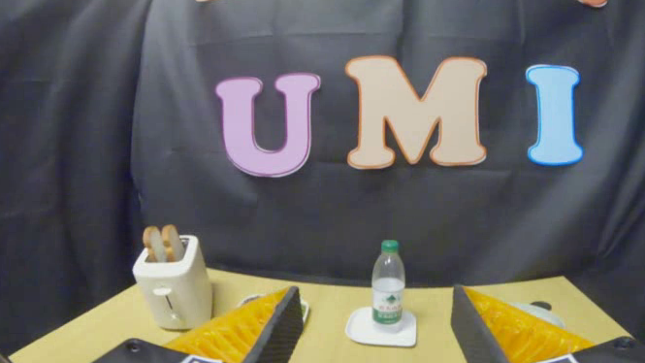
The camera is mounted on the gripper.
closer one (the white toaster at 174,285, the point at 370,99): The white toaster at 174,285
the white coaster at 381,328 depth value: 55.4 centimeters
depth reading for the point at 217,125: 86.8 centimeters
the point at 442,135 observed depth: 70.7 centimeters
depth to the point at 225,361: 8.0 centimeters
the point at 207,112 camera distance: 87.3 centimeters
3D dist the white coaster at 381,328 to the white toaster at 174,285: 41.0 centimeters
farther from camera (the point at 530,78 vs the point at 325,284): The point at 325,284
